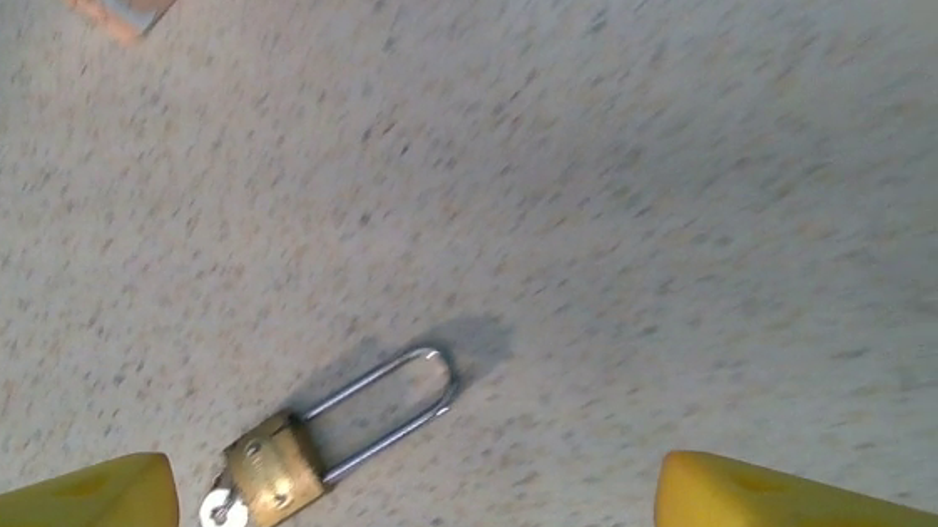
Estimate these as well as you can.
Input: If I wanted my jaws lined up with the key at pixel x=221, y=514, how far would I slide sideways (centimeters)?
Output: left: 6.3cm
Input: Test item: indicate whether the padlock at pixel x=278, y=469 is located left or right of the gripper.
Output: left
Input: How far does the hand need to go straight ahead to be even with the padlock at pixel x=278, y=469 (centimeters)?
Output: 8.3cm
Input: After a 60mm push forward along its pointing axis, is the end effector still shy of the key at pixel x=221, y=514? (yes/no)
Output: yes
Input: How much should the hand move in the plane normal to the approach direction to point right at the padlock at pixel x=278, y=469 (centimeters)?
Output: left: 4.1cm and down: 8.1cm
